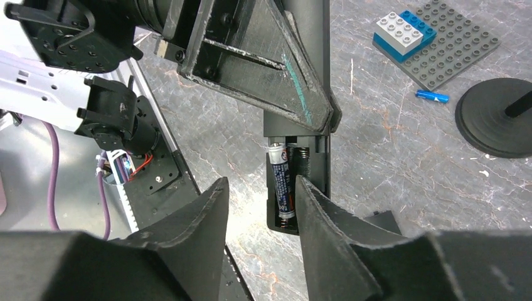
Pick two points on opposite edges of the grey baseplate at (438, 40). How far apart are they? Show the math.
Actual size ~ 13.1 cm
Edge pixels: (400, 68), (468, 19)
Apparent size = sqrt((468 - 400)**2 + (68 - 19)**2) = 84 px
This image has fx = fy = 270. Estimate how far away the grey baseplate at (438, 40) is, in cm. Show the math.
Depth = focal length * actual size / apparent size = 270 * 13.1 / 84 = 42.1 cm
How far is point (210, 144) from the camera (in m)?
0.466
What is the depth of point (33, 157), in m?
0.556
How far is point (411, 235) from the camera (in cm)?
35.0
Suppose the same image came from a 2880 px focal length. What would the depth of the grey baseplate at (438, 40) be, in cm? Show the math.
Depth = focal length * actual size / apparent size = 2880 * 13.1 / 84 = 449.1 cm
